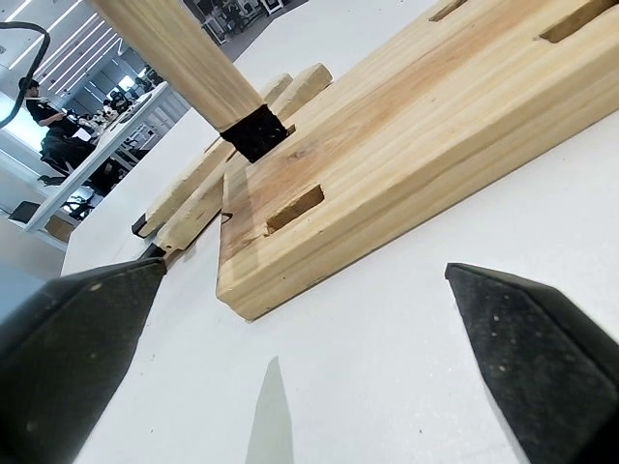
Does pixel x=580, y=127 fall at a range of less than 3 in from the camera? no
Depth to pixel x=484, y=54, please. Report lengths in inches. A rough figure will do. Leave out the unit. 5
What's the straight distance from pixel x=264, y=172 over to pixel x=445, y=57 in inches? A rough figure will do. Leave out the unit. 5
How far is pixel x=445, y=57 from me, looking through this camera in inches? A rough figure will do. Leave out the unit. 6
